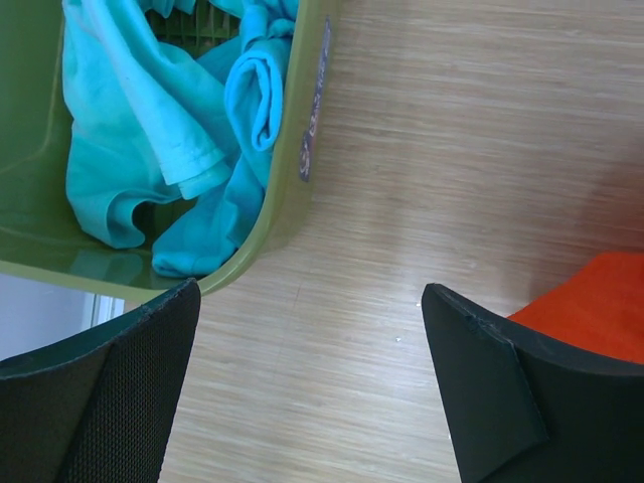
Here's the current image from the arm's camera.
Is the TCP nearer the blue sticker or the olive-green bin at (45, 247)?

From the fingertips, the nearer of the blue sticker and the olive-green bin is the blue sticker.

